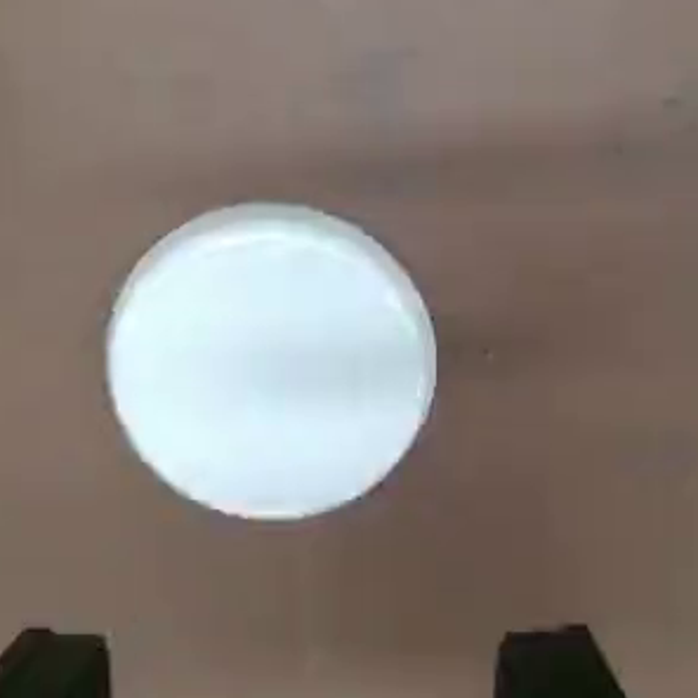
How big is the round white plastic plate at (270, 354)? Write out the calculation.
Physical size ~ 17.9 cm
Edges: (107, 361), (435, 361)
Size in the image = 435 - 107 = 328 px
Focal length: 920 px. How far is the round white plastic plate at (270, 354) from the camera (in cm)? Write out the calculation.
Depth = focal length * physical size / size in the image = 920 * 17.9 / 328 = 50.2 cm
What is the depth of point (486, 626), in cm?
57.1
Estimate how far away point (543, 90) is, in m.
0.47
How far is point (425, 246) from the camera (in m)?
0.49
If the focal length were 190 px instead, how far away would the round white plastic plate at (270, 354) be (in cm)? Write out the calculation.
Depth = focal length * physical size / size in the image = 190 * 17.9 / 328 = 10.4 cm
